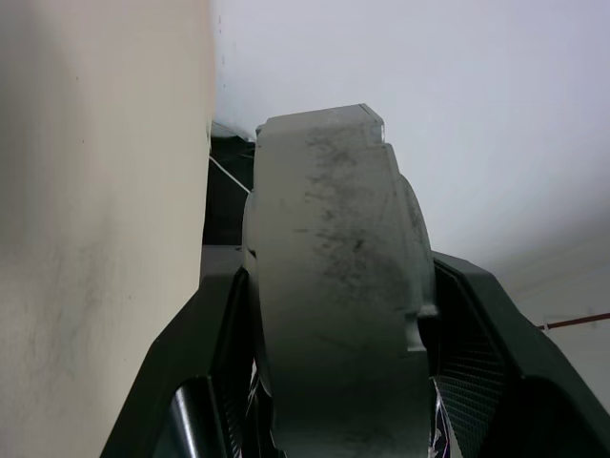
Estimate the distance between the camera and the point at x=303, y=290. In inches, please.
around 2.8 in
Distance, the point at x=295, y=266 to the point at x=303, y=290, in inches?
around 0.2 in
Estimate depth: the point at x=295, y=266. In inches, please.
around 2.8 in
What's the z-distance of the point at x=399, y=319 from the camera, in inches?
around 2.7 in
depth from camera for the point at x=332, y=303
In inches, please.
around 2.7 in
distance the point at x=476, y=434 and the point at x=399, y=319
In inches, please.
around 1.0 in
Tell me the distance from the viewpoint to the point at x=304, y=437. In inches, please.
around 2.9 in
